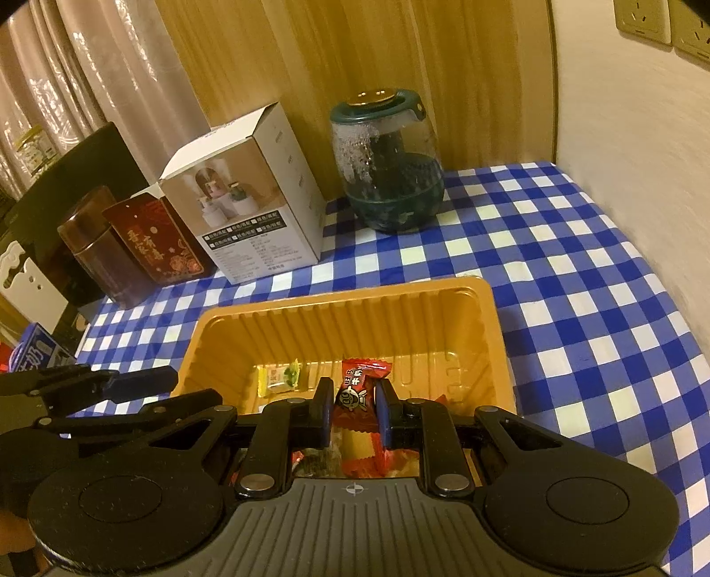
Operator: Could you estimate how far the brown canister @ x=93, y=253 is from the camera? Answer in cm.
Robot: approx. 38.5 cm
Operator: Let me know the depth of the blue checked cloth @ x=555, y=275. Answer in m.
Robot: approx. 0.301 m
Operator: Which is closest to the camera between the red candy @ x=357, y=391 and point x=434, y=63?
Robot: the red candy @ x=357, y=391
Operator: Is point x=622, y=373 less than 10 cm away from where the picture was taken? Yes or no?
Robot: no
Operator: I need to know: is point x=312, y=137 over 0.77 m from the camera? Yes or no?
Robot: no
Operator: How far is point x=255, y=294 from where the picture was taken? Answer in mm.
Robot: approx. 404 mm
